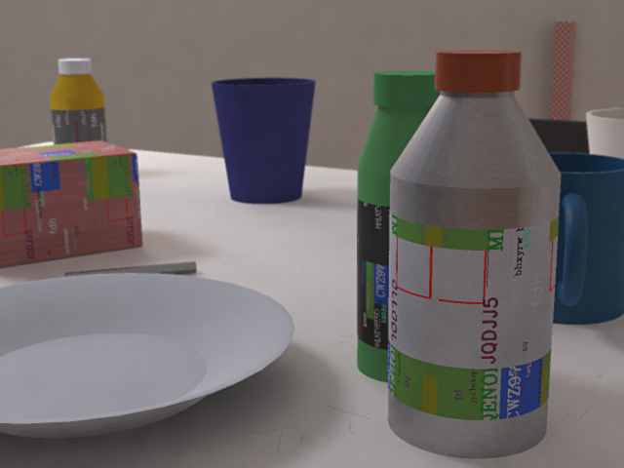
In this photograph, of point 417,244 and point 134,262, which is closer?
point 417,244

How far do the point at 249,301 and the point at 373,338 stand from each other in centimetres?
7.4

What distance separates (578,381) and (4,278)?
0.34m

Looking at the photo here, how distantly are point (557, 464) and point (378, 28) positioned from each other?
3148 mm

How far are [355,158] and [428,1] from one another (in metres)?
0.64

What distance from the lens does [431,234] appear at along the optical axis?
0.31 meters

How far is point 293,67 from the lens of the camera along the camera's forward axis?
10.841 feet

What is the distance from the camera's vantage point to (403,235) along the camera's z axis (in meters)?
0.32

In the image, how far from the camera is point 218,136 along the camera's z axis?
3.29m

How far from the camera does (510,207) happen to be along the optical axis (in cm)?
30.3

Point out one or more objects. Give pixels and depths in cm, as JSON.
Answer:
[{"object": "cup", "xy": [264, 136], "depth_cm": 73.3}]

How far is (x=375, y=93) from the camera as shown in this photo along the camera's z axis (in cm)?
37.6

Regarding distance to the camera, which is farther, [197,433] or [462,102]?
[197,433]

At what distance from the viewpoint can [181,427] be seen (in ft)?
1.15

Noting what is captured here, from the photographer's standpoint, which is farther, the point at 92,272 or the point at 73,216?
the point at 73,216

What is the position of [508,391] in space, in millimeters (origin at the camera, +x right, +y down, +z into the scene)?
(69, 56, 319)

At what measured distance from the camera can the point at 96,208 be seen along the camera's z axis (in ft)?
1.96

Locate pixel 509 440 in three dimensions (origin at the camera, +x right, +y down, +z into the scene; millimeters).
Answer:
(71, 74, 324)
